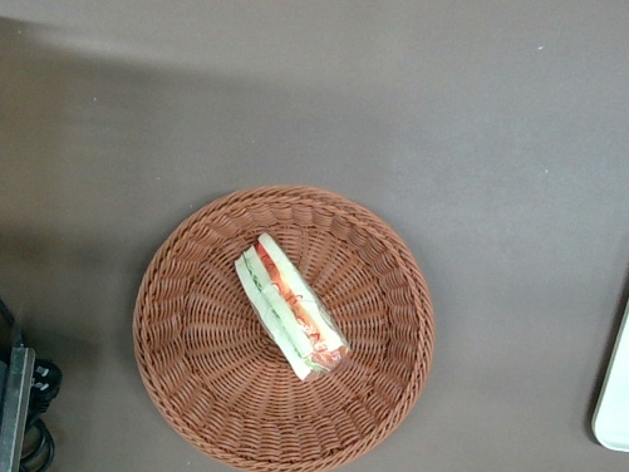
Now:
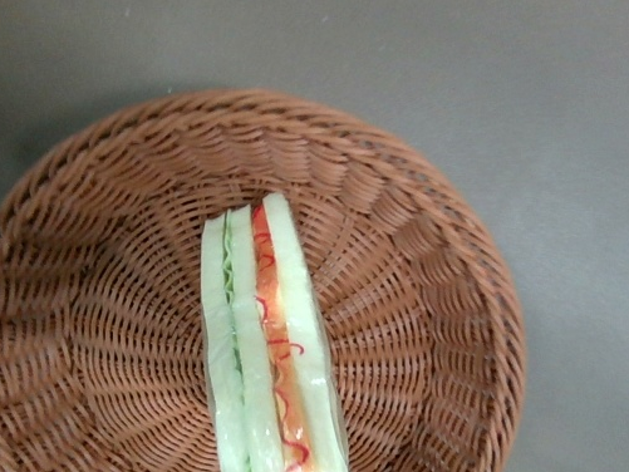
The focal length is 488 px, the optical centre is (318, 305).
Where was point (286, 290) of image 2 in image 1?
[285, 274]
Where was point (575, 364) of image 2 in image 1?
[463, 260]
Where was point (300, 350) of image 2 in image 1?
[300, 297]
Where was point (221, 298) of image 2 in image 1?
[256, 291]
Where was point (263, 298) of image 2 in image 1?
[275, 282]
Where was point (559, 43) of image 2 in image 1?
[372, 104]
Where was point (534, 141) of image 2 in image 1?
[382, 154]
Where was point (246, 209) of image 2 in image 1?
[252, 247]
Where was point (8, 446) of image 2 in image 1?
[179, 416]
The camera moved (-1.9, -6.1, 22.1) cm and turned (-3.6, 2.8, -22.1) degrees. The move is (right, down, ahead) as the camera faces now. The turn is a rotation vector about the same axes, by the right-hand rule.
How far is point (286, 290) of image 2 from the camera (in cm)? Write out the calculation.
Same point in image 1: (285, 274)
Lens distortion: small
Without the rotation = (285, 274) rotated by (3.6, -2.8, 22.1) degrees = (281, 229)
Disparity in y = 229 − 290 = -61 px
Pixels from centre = 229 − 305 = -76 px
Depth = (focal length × move down − pixels from centre × move ahead) ÷ disparity = (488 × (-6.1) − (-76) × 22.1) ÷ (-61) = (-2976.8 − (-1679.6)) ÷ (-61) = -1297.2 ÷ (-61) = 21.3 cm
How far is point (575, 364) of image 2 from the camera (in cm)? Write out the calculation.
Same point in image 1: (463, 260)
Lens distortion: small
Without the rotation = (463, 260) rotated by (3.6, -2.8, 22.1) degrees = (450, 283)
Disparity in x = 450 − 575 = -125 px
Pixels from centre = 450 − 318 = 132 px
Depth = (focal length × move right − pixels from centre × move ahead) ÷ disparity = (488 × (-1.9) − 132 × 22.1) ÷ (-125) = (-927.2 − 2917.2) ÷ (-125) = -3844.4 ÷ (-125) = 30.8 cm
